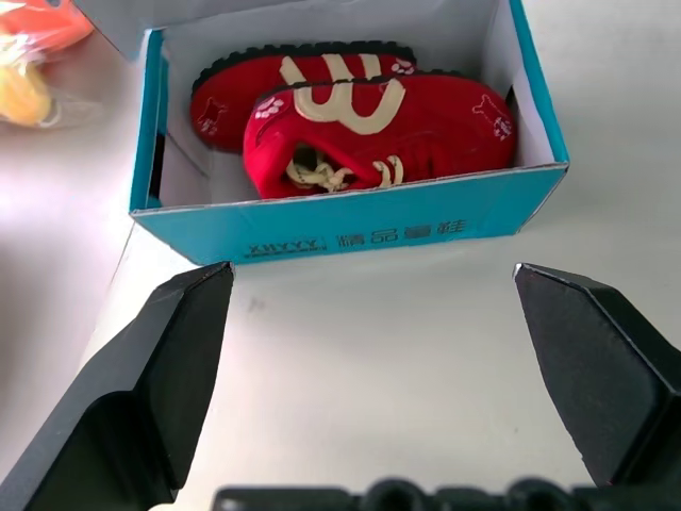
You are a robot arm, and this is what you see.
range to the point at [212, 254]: 10 inches
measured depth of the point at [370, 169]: 8 inches
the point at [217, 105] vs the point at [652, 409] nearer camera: The point at [652, 409]
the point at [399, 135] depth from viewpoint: 9 inches
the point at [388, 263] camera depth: 10 inches
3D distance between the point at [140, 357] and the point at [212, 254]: 8 inches
